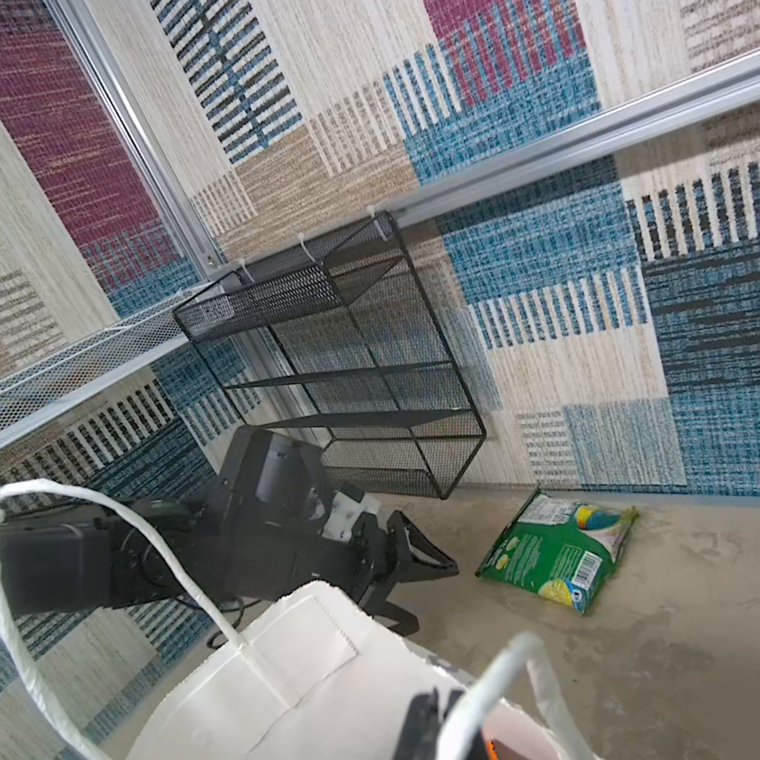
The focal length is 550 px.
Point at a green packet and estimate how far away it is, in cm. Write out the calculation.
Location: (556, 552)
Endpoints: (538, 594), (572, 501)
Size in pixels = sqrt((572 - 538)^2 + (594 - 501)^2) = 99 px
Real size ≈ 10.8 cm
Depth = focal length * real size / size in pixels = 550 * 10.8 / 99 = 60.0 cm
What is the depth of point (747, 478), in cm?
60.3
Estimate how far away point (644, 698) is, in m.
0.443
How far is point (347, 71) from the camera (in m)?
0.589
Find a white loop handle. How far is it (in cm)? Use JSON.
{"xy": [465, 723], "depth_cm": 8.3}
